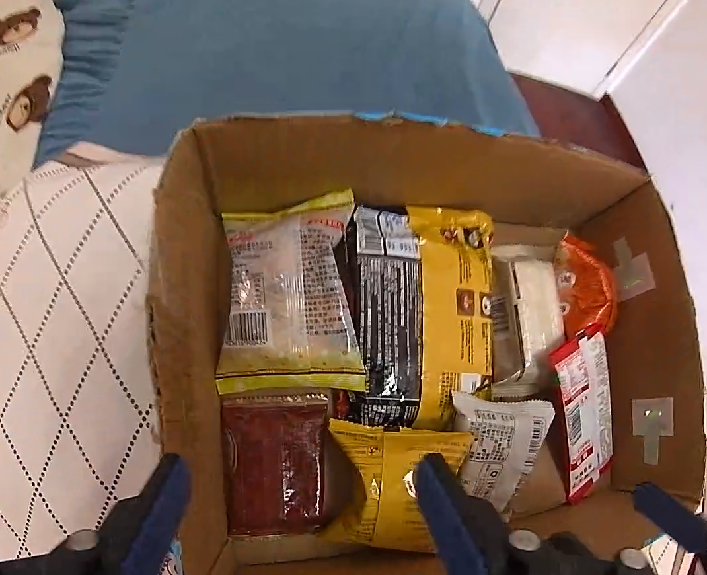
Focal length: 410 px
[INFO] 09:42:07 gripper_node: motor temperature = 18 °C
<question>The surface at <8, 218> is how far from the camera?</question>
<answer>253 millimeters</answer>
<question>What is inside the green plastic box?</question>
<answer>The box is brown cardboard; it holds packaged items.</answer>
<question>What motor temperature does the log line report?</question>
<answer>The log line reports a motor temperature of 18 °C.</answer>
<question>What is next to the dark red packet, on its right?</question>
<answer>A yellow packet is next to the dark red packet, on its right.</answer>
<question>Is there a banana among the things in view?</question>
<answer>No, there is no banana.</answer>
<question>The surface at <223, 225> is it farther from camera than the surface at <137, 538>? Reply YES or NO.</question>
<answer>YES</answer>
<question>Identify whichever of the soft blue cloth pillow at <285, 55> and the surface at <281, 445> lies farther from the camera.</question>
<answer>The soft blue cloth pillow at <285, 55></answer>
<question>Would the quilted cloth bed cover at <32, 325> be more than 400 millimeters from the camera in this shot? Reply YES or NO.</question>
<answer>NO</answer>
